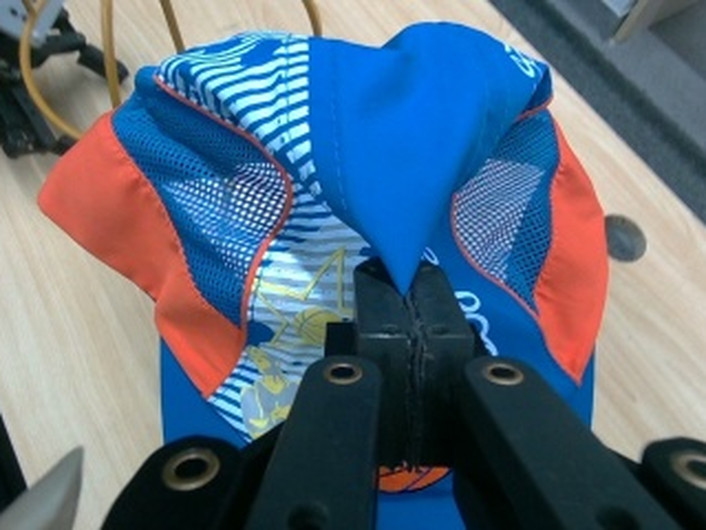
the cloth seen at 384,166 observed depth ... 11.4 centimetres
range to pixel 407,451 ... 8.5 centimetres
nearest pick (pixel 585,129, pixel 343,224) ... Pixel 343,224
